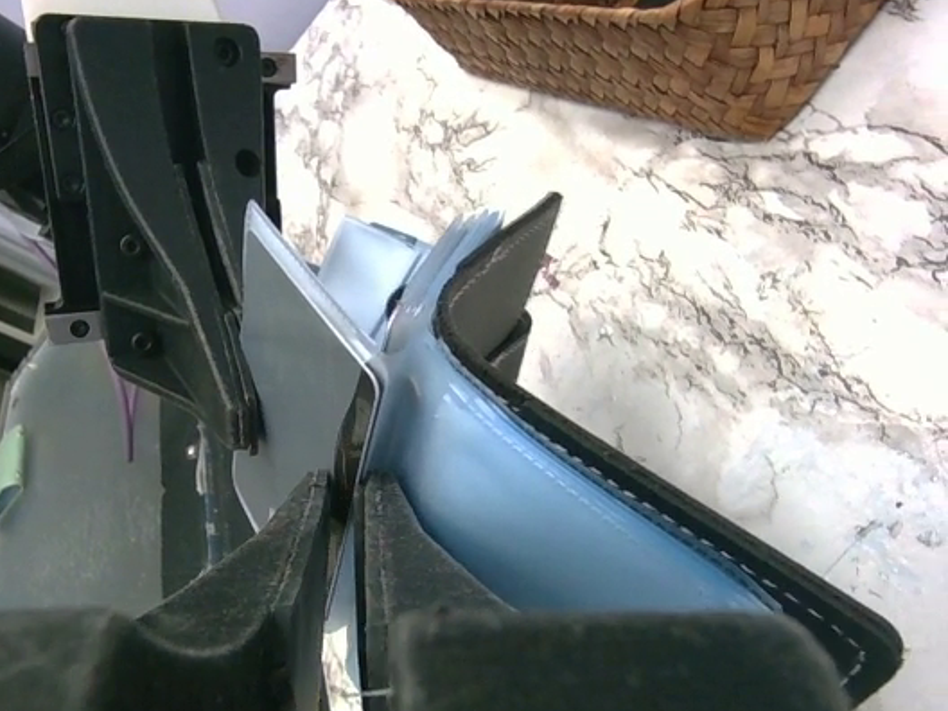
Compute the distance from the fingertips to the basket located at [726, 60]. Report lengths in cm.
23
